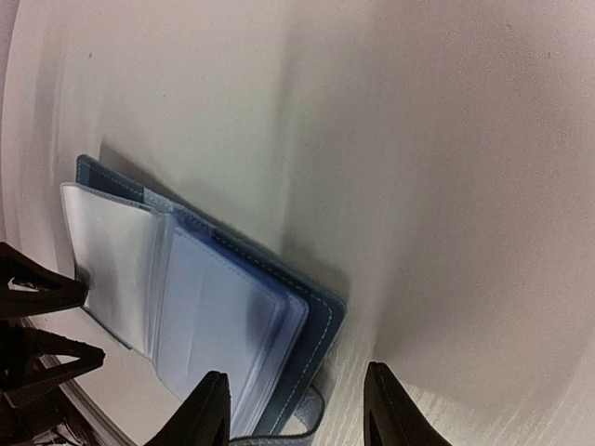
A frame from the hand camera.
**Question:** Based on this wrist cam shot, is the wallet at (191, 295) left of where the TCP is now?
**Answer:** Yes.

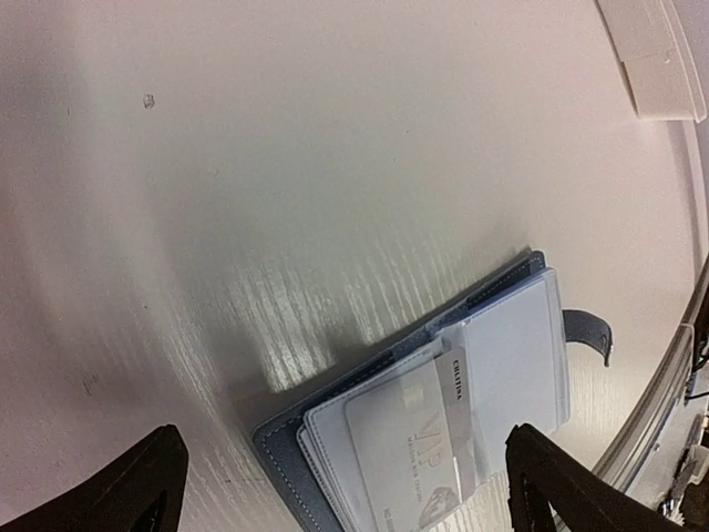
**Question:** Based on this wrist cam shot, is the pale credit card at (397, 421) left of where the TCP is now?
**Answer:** No.

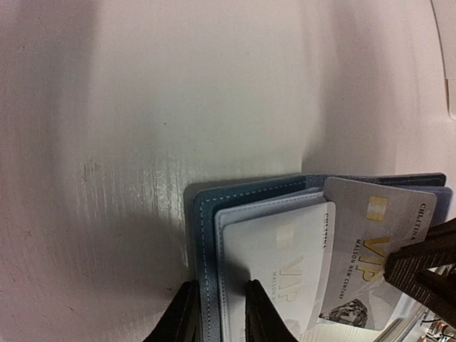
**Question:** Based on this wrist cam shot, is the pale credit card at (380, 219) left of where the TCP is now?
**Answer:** No.

